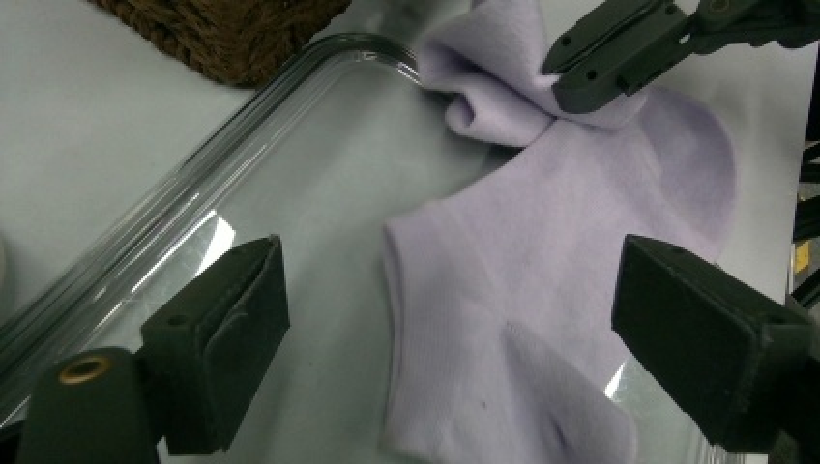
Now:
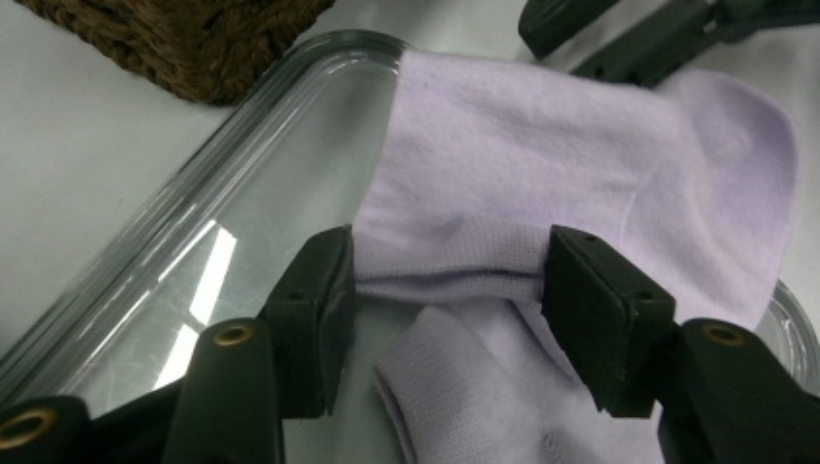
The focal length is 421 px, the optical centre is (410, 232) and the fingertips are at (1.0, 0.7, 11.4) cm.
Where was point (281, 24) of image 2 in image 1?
[303, 21]
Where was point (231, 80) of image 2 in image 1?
[257, 65]
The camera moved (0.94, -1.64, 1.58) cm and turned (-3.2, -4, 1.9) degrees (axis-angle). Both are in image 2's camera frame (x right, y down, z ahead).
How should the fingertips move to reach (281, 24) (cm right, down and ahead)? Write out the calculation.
In image 1: (303, 21)
Lens distortion: small
Without the rotation = (303, 21) rotated by (3.2, 4, -1.9) degrees = (324, -2)
Parallax in x = 324 - 281 = 43 px
Pixels from centre = 324 - 410 = -86 px
Depth = (focal length * move right - pixels from centre * move ahead) / parallax = (421 * 0.94 - (-86) * 1.58) / 43 = (395.74 - (-135.88)) / 43 = 531.62 / 43 = 12.4 cm
Right of the camera = (x - centre x) * depth / focal length = (281 - 410) * 12.4 / 421 = -3.8 cm
Down from the camera = (y - centre y) * depth / focal length = (24 - 232) * 12.4 / 421 = -6.1 cm
From the fingertips = (right, down, depth) - fingertips = (-3.8, -6.1, 12.4) - (1.0, 0.7, 11.4) = (-4.8, -6.8, 1.0) cm
Between the fingers? no
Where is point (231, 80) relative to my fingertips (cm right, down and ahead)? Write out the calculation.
In image 1: (257, 65)
Lens distortion: small
Without the rotation = (257, 65) rotated by (3.2, 4, -1.9) degrees = (281, 46)
Parallax in x = 281 - 231 = 50 px
Pixels from centre = 281 - 410 = -129 px
Depth = (focal length * move right - pixels from centre * move ahead) / parallax = (421 * 0.94 - (-129) * 1.58) / 50 = (395.74 - (-203.82)) / 50 = 599.56 / 50 = 12.0 cm
Right of the camera = (x - centre x) * depth / focal length = (231 - 410) * 12.0 / 421 = -5.1 cm
Down from the camera = (y - centre y) * depth / focal length = (80 - 232) * 12.0 / 421 = -4.3 cm
From the fingertips = (right, down, depth) - fingertips = (-5.1, -4.3, 12.0) - (1.0, 0.7, 11.4) = (-6.1, -5.0, 0.6) cm
Between the fingers? no
